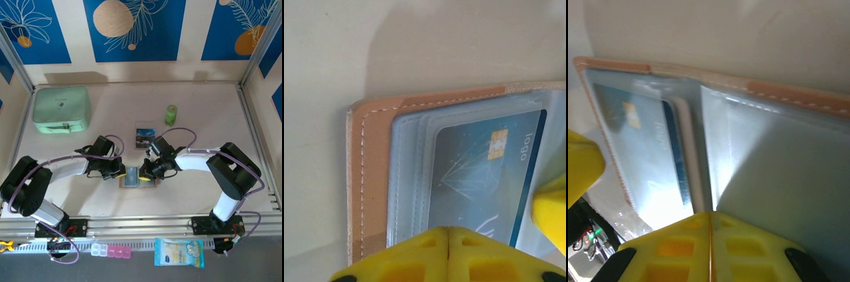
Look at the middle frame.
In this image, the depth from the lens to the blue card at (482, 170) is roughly 0.106 m.
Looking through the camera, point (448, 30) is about 0.087 m away.
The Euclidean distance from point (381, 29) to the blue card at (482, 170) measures 0.058 m.
